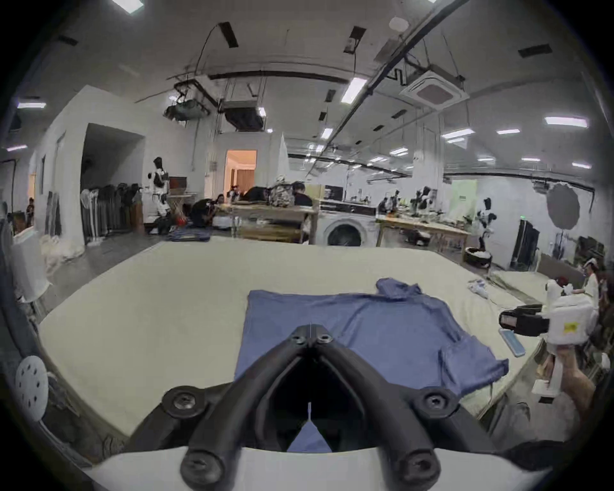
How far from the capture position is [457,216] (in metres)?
4.07

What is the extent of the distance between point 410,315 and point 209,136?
22.171ft

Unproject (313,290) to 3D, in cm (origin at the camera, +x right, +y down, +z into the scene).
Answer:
(2.2, 15.6, 63.6)

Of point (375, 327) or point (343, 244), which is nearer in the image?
point (375, 327)

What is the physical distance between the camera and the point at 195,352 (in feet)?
1.01

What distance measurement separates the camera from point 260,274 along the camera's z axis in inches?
27.63

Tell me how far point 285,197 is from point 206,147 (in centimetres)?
513.2

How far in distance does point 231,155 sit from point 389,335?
707.1 cm

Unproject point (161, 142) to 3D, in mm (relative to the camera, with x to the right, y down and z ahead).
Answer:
(-4108, -2928, 3493)

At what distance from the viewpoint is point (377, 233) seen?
1869 mm

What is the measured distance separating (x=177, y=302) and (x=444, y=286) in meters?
1.11

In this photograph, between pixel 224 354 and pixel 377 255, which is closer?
pixel 224 354

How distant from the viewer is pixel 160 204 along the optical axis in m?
2.80

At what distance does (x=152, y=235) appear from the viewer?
2760 mm

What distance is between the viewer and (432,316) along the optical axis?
0.50 metres

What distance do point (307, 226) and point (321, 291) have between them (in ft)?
4.66

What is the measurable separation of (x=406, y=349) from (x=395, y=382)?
0.382ft

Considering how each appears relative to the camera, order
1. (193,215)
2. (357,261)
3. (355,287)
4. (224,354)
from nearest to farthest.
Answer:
(224,354)
(355,287)
(357,261)
(193,215)

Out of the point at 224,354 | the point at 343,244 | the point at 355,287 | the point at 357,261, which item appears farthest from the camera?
the point at 343,244

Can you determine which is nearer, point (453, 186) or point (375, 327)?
point (375, 327)

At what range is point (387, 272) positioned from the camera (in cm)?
85.9

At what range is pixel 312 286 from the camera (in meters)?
0.66

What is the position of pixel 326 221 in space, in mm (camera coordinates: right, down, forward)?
(176, -235, 1701)
